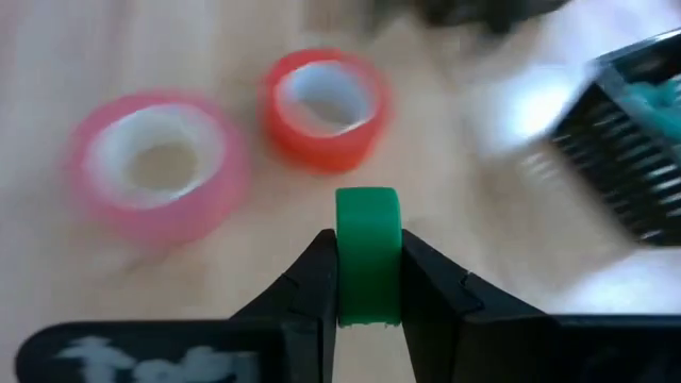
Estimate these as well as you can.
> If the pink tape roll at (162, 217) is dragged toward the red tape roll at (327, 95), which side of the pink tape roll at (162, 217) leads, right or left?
Right
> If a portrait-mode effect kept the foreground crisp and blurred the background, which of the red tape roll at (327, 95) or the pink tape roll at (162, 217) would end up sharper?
The pink tape roll
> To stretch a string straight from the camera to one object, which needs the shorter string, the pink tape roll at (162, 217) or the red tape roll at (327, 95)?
The pink tape roll
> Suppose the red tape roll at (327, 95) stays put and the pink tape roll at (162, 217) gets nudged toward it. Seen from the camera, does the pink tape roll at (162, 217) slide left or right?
Right
